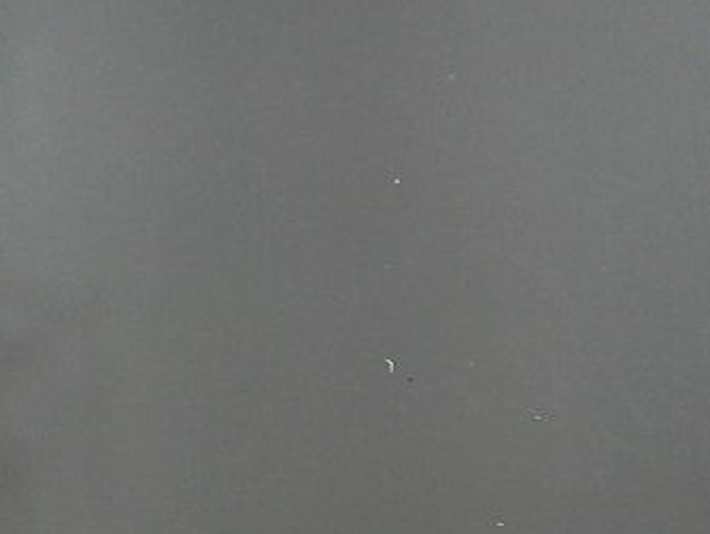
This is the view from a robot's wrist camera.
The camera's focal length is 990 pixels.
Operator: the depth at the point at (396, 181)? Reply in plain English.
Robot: Somewhere near 0.463 metres.
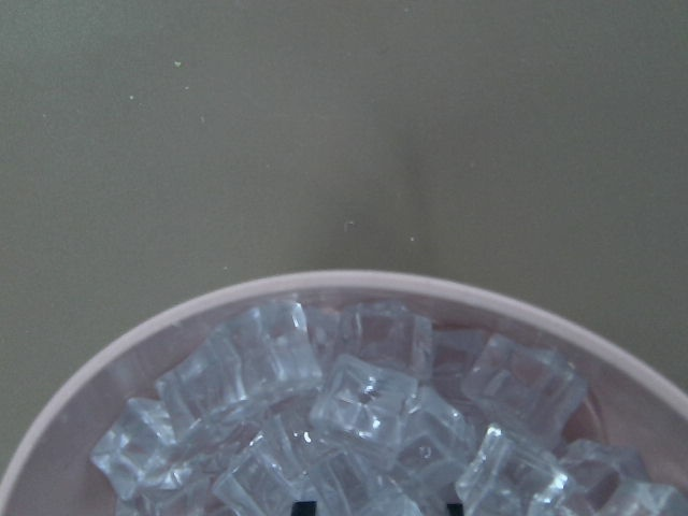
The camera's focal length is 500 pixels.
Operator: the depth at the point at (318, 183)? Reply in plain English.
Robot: Somewhere near 0.205 metres.
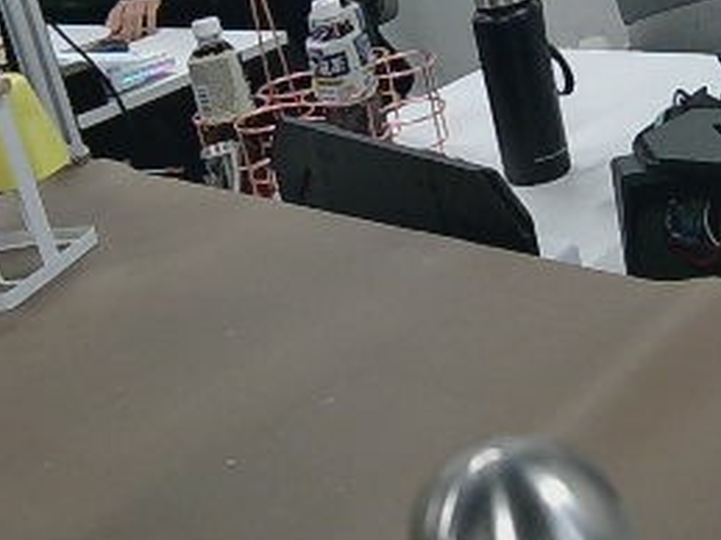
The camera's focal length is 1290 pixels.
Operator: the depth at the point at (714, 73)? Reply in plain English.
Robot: Somewhere near 1.481 metres.
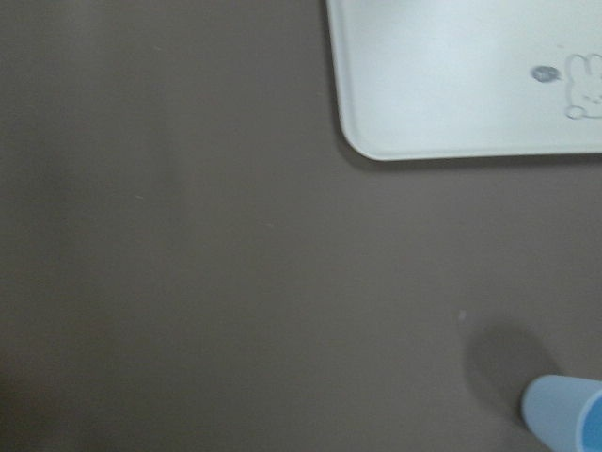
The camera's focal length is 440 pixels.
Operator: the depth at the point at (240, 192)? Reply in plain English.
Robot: Somewhere near 0.338 metres.
